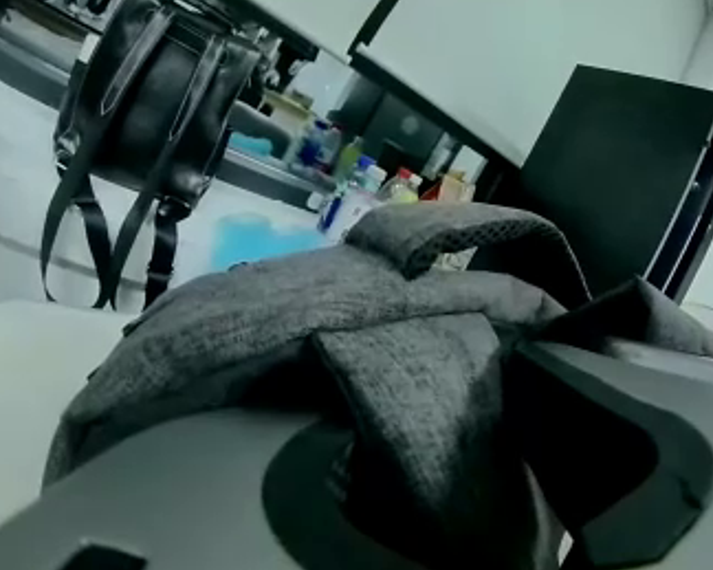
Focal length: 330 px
Find the depth of pixel (214,126). I need it in m.
=> 0.518 m.
In this picture, how far from the camera is pixel (588,183) in m?
=> 0.501 m.
camera to pixel (582,16) distance pls
I need it in m.
=> 0.659 m.
Please report the distance between the lens and pixel (406,16). I need it in m.
=> 0.568 m.
Could you check if pixel (227,139) is closer to the camera than 0.31 m?
=> No.
